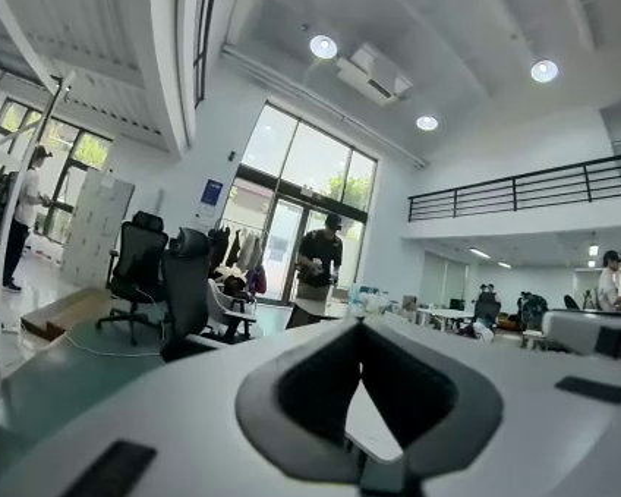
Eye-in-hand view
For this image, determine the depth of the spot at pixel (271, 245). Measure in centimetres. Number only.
473.0
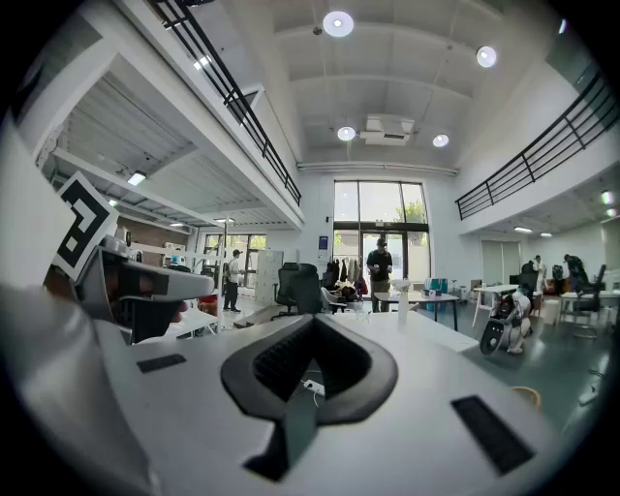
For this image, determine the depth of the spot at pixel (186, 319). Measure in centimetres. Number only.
134.1
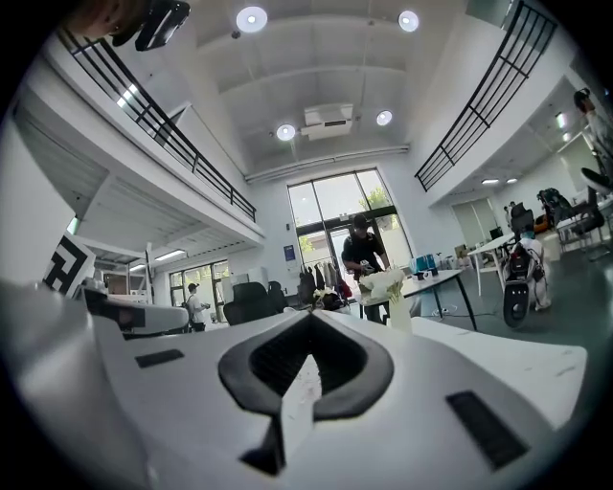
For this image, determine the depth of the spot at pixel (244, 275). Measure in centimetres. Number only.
372.9
